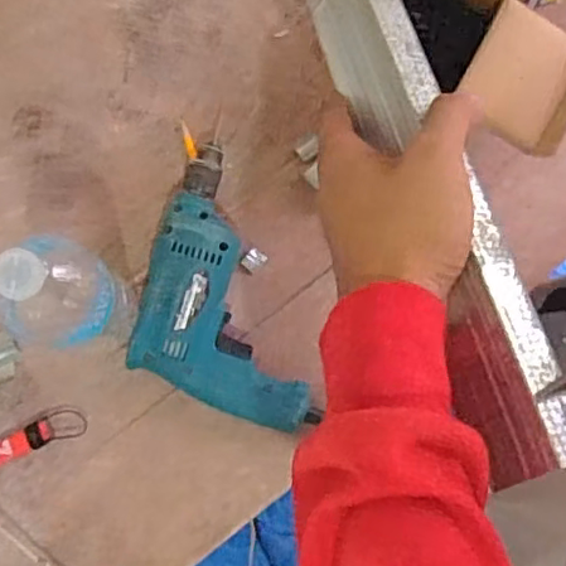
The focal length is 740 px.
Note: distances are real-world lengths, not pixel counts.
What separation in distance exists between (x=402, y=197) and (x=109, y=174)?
0.468 metres

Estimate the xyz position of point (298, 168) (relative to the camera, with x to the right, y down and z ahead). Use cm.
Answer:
(1.3, -11.4, 71.2)

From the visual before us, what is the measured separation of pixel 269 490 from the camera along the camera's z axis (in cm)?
68.3

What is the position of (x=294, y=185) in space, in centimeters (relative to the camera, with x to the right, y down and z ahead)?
(0.9, -9.7, 71.3)

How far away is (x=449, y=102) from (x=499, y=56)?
1.188 feet

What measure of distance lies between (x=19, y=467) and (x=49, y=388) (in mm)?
73

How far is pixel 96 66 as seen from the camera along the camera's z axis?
0.723m

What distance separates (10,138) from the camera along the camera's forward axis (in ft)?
2.329

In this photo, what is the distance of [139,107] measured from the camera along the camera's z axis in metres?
0.722

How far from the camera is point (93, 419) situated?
0.682 m

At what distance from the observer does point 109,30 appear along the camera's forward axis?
72.7 centimetres

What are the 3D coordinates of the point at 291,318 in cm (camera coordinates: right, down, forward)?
(0.6, 3.1, 70.6)

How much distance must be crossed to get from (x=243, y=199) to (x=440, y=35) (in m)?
0.239

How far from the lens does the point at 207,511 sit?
678mm

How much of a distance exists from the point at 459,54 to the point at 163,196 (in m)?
0.312

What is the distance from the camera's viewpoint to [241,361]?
0.660 m

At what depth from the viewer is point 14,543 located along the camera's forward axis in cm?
66.1

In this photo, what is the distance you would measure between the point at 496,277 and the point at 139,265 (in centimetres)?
45.4
